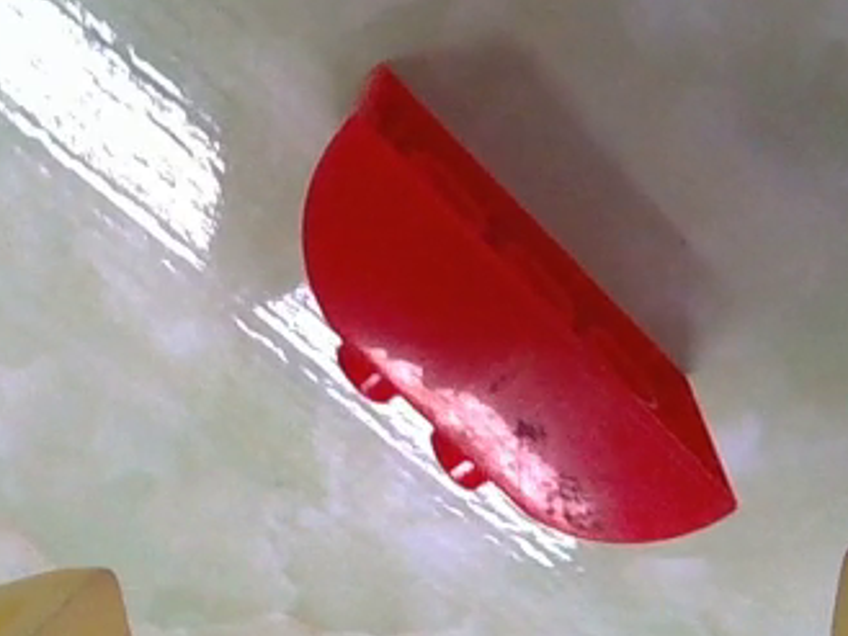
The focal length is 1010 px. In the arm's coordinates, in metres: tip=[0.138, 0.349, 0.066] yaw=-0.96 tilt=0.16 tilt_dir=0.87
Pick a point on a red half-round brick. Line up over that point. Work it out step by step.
Red half-round brick: at (506, 351)
Going straight down, the gripper lands at: (485, 472)
Gap right in the picture: about 0.003 m
Gap up in the picture: about 0.015 m
Picture right, in the arm's axes = (cos(yaw), sin(yaw)) = (cos(-0.96), sin(-0.96)) = (0.574, -0.819)
Picture up, in the arm's axes = (-sin(yaw), cos(yaw)) = (0.819, 0.574)
Move = gap right * picture right + gap up * picture up = 0.003 * (0.574, -0.819) + 0.015 * (0.819, 0.574) = (0.014, 0.006) m
Goal = tip + move = (0.138, 0.349) + (0.014, 0.006) = (0.152, 0.355) m
Length of the move = sqrt(0.014^2 + 0.006^2) = 0.015 m
Already lined up (within 0.02 m)? 0.015 < 0.02, so yes
